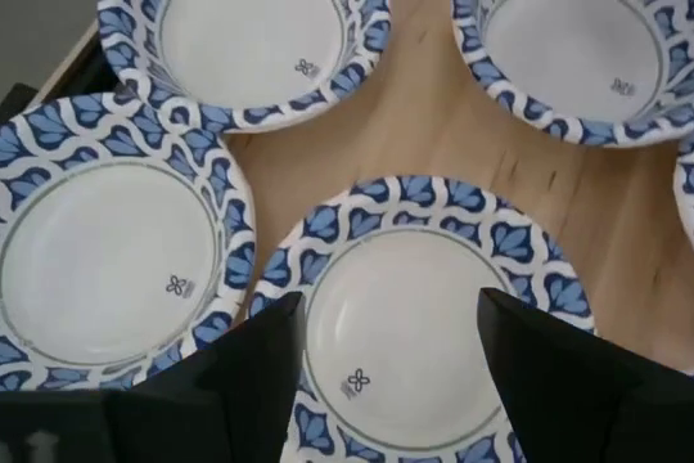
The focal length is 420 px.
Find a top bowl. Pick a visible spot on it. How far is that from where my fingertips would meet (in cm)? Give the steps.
Where the fingertips would meet: pixel (389, 309), depth ~ 11.0 cm
Top bowl: pixel (239, 64), depth ~ 30.2 cm
Forward = object depth - fingertip depth = 30.2 - 11.0 = 19.2 cm
Right of the fingertips ~ -9.1 cm
Down from the fingertips ~ -14.4 cm
Distance = sqrt(forward**2 + right**2 + down**2) = sqrt(19.2**2 + (-9.1)**2 + (-14.4)**2) = 25.7 cm
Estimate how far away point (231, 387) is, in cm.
6.0
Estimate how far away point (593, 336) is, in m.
0.08
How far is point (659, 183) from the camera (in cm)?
28.7
